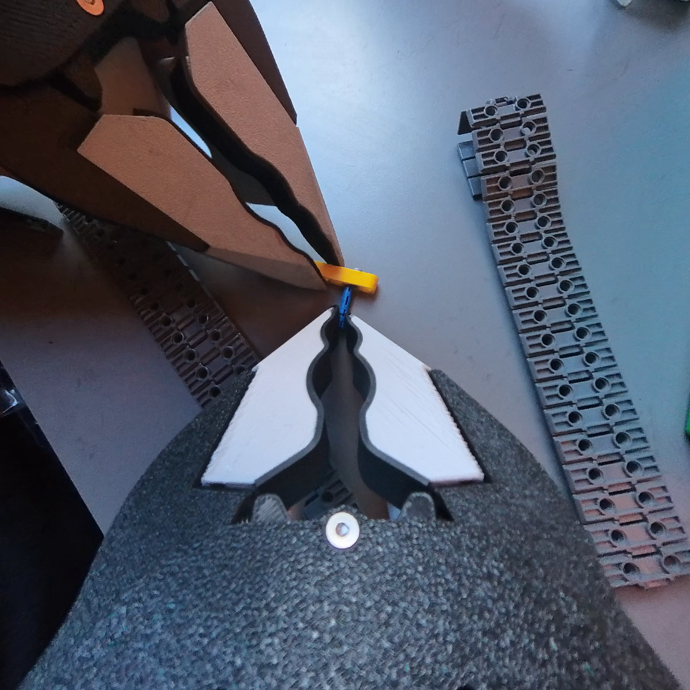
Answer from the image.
Input: Report the point-to-point distance between the surface at (137, 457) and the surface at (59, 582). A rough figure will do.
Output: around 9 cm
Input: Farther one, the surface at (211, 655) or the surface at (254, 477)?
Output: the surface at (254, 477)
Input: Give the 3D distance separating the surface at (291, 154) and the surface at (211, 655). A rough figure will do.
Output: around 14 cm
Input: Find the difference in distance from the camera, the surface at (59, 582) versus the surface at (291, 154). A rough figure will do.
Output: around 4 cm
Input: Give the 3D distance separating the surface at (658, 103) and the surface at (254, 477). A rough figure will do.
Output: around 28 cm
Input: Distance of the surface at (547, 282) from the lens? A rough figure will do.
Output: around 14 cm
Input: The surface at (658, 103) — depth? A rough figure will do.
Output: around 16 cm
